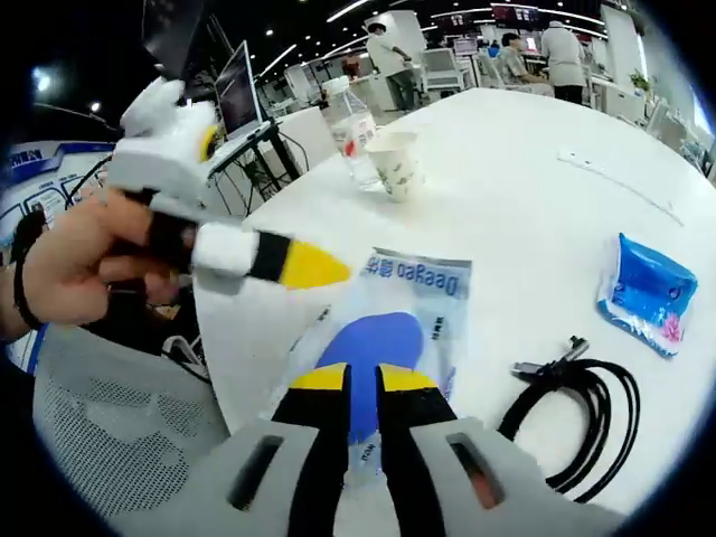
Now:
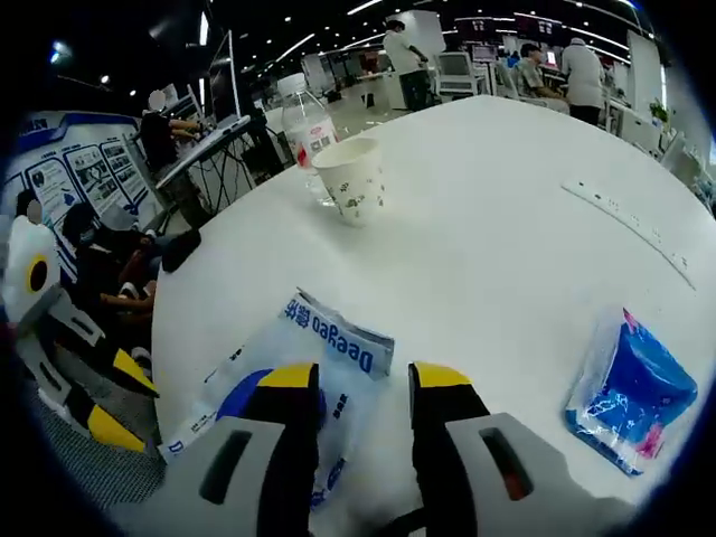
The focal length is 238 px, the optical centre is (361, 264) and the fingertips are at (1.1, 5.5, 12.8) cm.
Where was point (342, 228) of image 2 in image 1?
[390, 205]
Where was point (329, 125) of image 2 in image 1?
[371, 120]
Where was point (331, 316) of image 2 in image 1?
[415, 258]
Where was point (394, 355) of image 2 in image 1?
[472, 274]
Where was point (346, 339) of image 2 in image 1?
[433, 272]
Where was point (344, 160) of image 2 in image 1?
[396, 145]
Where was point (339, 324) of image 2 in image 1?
[425, 262]
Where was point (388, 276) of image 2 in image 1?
[443, 233]
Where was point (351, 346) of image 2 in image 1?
[438, 276]
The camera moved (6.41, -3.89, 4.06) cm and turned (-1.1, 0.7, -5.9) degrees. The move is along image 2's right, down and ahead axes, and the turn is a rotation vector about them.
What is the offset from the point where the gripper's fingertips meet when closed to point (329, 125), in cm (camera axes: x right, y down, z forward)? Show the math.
In image 1: (371, 120)
Lens distortion: too large to triangulate
Estimated depth ≈ 23.1 cm
Right of the camera ≈ -3.6 cm
Down from the camera ≈ -15.5 cm
From the fingertips = (right, down, depth) - fingertips = (-3.6, -15.5, 23.1) - (1.1, 5.5, 12.8) = (-4.7, -21.0, 10.3) cm
Is that point where the fingertips would close? no
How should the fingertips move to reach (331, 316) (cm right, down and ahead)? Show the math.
In image 1: (415, 258)
Lens distortion: small
With the camera's turn undone = (415, 258) rotated by (1.1, -0.7, 5.9) degrees = (413, 259)
Disparity in x = 413 - 331 = 82 px
Pixels from centre = 413 - 361 = 52 px
Depth = (focal length · move right - pixels from centre · move ahead) / disparity = (238 · 6.41 - 52 · 4.06) / 82 = (1525.58 - 211.12) / 82 = 1314.46 / 82 = 16.0 cm
Right of the camera = (x - centre x) · depth / focal length = (331 - 361) · 16.0 / 238 = -2.0 cm
Down from the camera = (y - centre y) · depth / focal length = (316 - 264) · 16.0 / 238 = 3.5 cm
From the fingertips = (right, down, depth) - fingertips = (-2.0, 3.5, 16.0) - (1.1, 5.5, 12.8) = (-3.1, -2.0, 3.2) cm
Is that point where the fingertips would close? no
